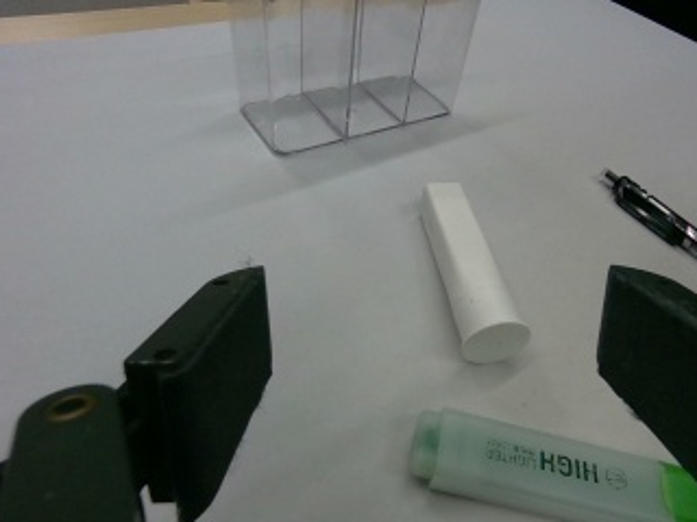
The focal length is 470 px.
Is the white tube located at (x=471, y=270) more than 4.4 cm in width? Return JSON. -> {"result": false}
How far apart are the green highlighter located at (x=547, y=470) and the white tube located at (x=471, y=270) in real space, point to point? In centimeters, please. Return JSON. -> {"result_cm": 7.7}
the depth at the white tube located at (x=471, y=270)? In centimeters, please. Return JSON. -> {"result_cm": 19.0}
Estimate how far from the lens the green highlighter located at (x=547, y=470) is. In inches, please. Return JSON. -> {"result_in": 5.8}
